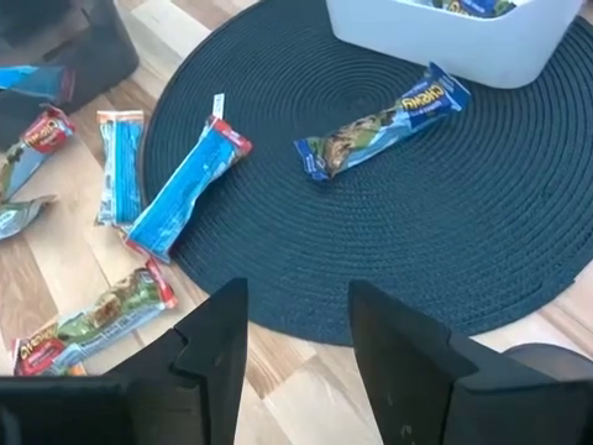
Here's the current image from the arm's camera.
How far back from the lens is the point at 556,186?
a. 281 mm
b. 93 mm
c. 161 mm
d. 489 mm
a

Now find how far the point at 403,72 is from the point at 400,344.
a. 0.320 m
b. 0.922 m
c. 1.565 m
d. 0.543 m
a

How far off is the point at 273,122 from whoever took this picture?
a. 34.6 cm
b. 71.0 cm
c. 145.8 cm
a

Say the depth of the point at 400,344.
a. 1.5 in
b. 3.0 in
b

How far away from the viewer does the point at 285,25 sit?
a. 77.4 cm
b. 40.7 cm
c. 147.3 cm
b

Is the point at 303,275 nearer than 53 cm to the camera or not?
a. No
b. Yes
b

